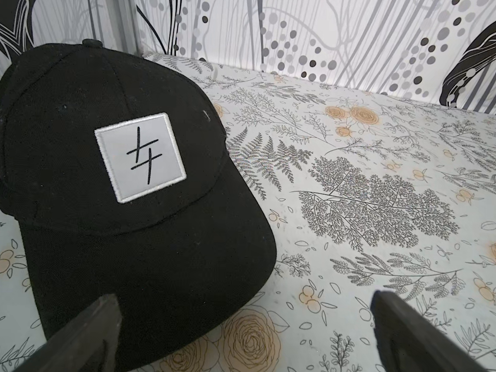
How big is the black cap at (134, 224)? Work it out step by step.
Physical size ≈ 21.3 cm
Edge pixels: (63, 44), (183, 345)
Size in the image = sqrt((183 - 63)^2 + (345 - 44)^2) = 324 px
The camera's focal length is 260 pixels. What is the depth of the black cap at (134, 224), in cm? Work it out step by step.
Depth = focal length * physical size / size in the image = 260 * 21.3 / 324 = 17.1 cm
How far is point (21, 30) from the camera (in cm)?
27.8
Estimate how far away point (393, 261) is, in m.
0.218
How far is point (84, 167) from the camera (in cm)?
17.0
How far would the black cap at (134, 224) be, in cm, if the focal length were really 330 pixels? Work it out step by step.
Depth = focal length * physical size / size in the image = 330 * 21.3 / 324 = 21.7 cm
